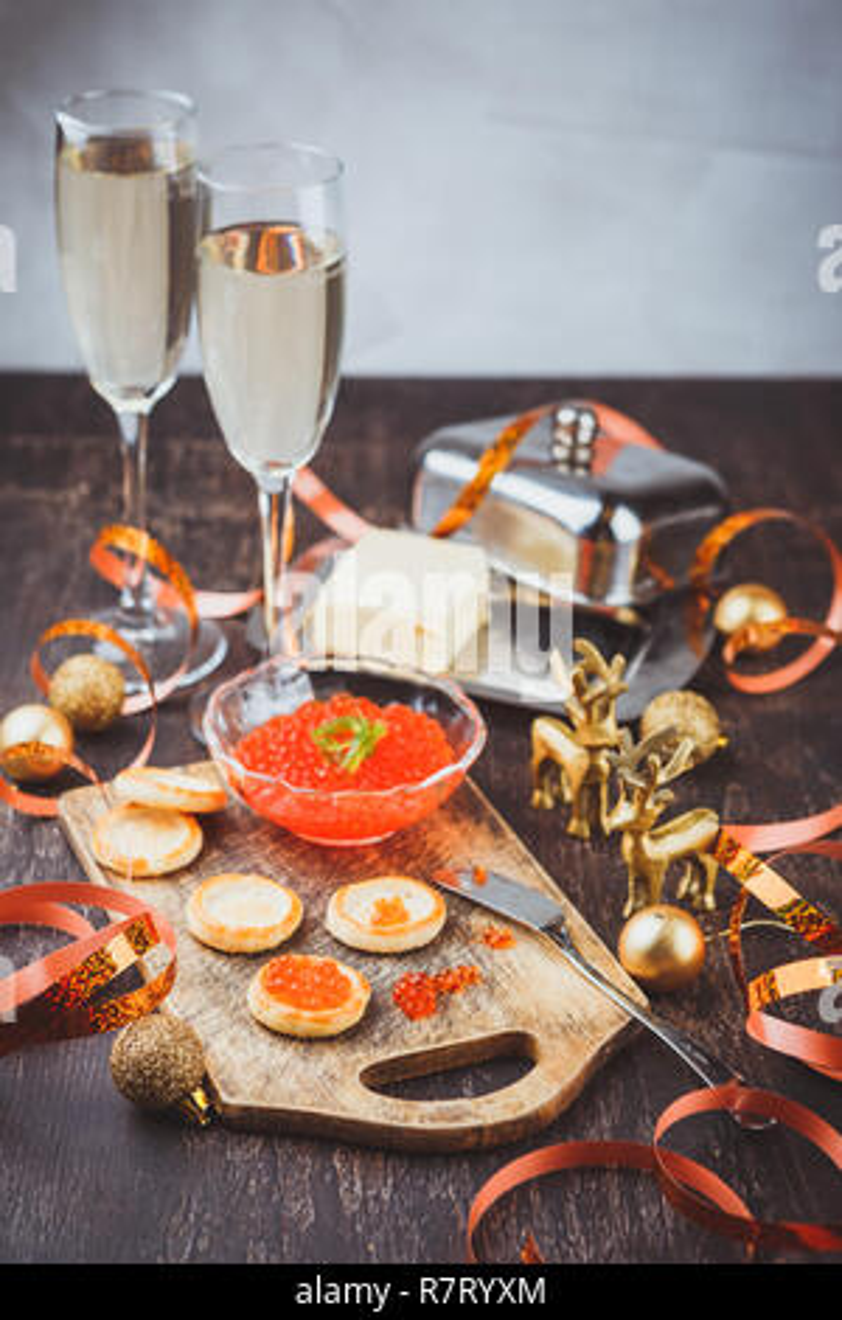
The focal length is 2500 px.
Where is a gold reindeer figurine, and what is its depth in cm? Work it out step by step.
Location: (582, 742)
Edges: (568, 832), (596, 650)
Apparent size = √((596 - 568)² + (832 - 650)²) = 184 px
Physical size ≈ 6.7 cm
Depth = focal length · physical size / apparent size = 2500 · 6.7 / 184 = 91.0 cm
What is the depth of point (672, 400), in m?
1.292
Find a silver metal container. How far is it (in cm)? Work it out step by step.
Location: (576, 509)
Edges: (416, 470), (700, 537)
Apparent size = √((700 - 416)² + (537 - 470)²) = 292 px
Physical size ≈ 12.1 cm
Depth = focal length · physical size / apparent size = 2500 · 12.1 / 292 = 103.6 cm
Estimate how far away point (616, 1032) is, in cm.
79.9
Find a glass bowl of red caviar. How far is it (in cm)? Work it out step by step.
Location: (341, 745)
Edges: (206, 737), (478, 751)
Apparent size = √((478 - 206)² + (751 - 737)²) = 272 px
Physical size ≈ 9.9 cm
Depth = focal length · physical size / apparent size = 2500 · 9.9 / 272 = 91.0 cm
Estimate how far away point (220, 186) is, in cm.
88.6
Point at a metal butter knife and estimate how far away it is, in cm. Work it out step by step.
Location: (562, 939)
Edges: (439, 872), (767, 1122)
Apparent size = √((767 - 439)² + (1122 - 872)²) = 412 px
Physical size ≈ 14.0 cm
Depth = focal length · physical size / apparent size = 2500 · 14.0 / 412 = 85.0 cm
